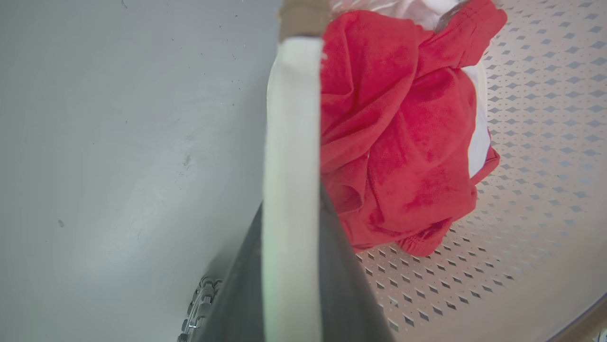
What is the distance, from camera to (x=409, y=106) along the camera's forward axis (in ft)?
0.640

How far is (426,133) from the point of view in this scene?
0.194m

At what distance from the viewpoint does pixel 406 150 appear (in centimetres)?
19.2

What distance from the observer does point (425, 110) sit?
0.636ft

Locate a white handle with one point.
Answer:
[291, 118]
